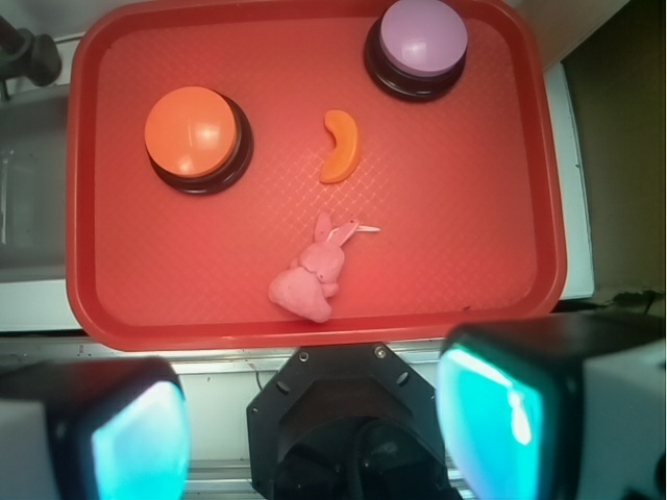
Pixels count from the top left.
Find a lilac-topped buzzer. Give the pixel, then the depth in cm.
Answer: x=422, y=36, 26 centimeters
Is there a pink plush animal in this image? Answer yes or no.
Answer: yes
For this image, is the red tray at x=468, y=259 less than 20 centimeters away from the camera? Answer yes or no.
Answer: no
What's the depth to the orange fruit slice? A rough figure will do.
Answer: approx. 27 centimeters
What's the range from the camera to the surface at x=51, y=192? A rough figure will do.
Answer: approx. 30 centimeters
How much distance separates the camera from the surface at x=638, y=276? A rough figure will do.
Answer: approx. 25 centimeters
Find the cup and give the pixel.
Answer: not in the image
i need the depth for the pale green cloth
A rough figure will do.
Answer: not found
